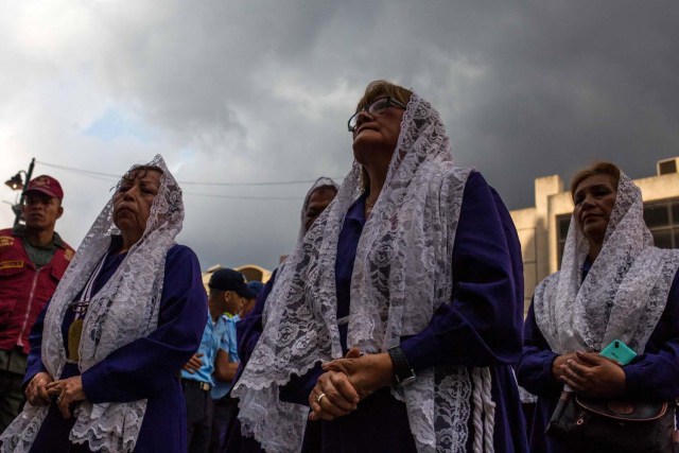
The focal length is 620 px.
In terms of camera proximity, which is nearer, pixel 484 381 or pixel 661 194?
pixel 484 381

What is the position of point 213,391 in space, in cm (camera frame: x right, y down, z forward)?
(-109, 144, 540)

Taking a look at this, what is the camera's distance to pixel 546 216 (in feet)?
53.2

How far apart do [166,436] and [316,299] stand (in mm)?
1206

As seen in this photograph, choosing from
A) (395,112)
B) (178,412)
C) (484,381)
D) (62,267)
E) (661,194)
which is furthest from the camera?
(661,194)

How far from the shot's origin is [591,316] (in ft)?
9.18

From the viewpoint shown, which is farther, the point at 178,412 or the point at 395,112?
the point at 178,412

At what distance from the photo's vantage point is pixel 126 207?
3.06 m

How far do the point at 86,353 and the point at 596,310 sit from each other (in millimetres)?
2231

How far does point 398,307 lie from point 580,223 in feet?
6.34

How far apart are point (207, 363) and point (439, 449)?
4031 mm

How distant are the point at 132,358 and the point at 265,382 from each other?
3.34 feet

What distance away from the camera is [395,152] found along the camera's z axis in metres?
1.99

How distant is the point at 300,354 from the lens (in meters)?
1.78

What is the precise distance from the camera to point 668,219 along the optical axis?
14.8m

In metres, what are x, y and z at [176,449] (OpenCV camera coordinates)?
(-0.69, 0.95, 2.63)

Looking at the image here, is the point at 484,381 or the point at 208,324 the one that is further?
the point at 208,324

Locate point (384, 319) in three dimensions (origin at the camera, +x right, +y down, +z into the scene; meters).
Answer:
(0.13, 0.26, 1.73)

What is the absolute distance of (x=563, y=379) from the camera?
2.55 meters

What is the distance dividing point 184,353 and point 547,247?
48.0 ft

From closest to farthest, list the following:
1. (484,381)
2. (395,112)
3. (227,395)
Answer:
1. (484,381)
2. (395,112)
3. (227,395)

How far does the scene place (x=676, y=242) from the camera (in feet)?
47.5

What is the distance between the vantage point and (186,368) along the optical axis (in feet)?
16.3
